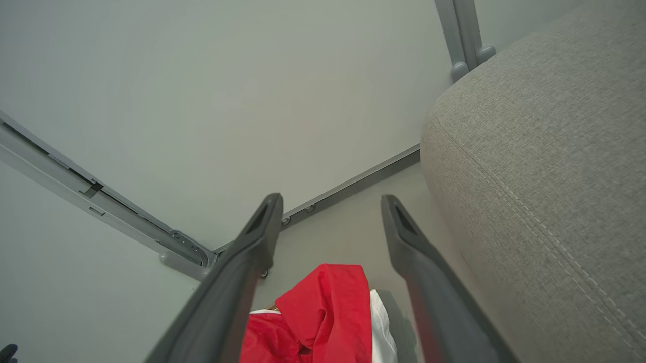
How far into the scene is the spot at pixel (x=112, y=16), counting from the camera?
Roughly 17.8 in from the viewpoint.
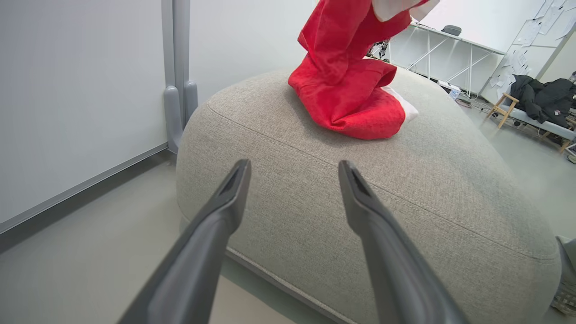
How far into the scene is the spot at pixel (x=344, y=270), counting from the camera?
Roughly 11.0 in from the viewpoint.
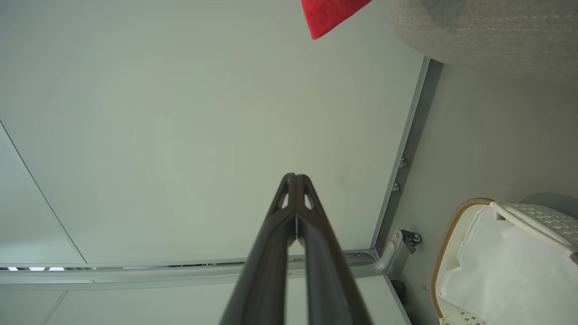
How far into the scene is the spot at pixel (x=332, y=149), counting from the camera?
Roughly 27.4 in from the viewpoint.
